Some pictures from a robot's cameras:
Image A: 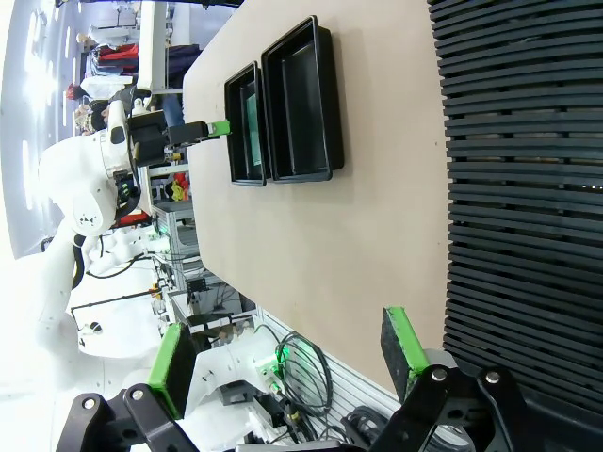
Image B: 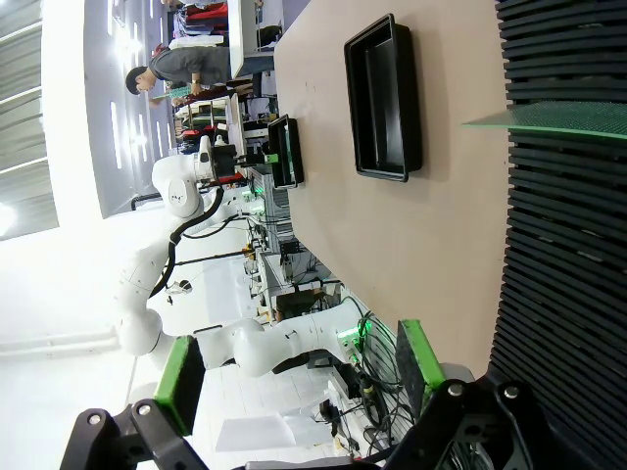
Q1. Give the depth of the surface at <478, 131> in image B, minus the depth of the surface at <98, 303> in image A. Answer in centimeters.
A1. -216.4 centimetres.

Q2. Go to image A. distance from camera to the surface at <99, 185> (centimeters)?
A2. 48.2 centimetres.

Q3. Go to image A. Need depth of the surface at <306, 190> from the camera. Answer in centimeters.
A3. 45.4 centimetres.

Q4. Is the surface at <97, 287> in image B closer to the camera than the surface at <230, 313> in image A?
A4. No.

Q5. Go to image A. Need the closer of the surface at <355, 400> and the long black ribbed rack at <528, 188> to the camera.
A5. The long black ribbed rack at <528, 188>.

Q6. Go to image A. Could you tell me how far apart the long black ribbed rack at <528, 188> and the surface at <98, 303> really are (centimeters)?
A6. 298.9 centimetres.

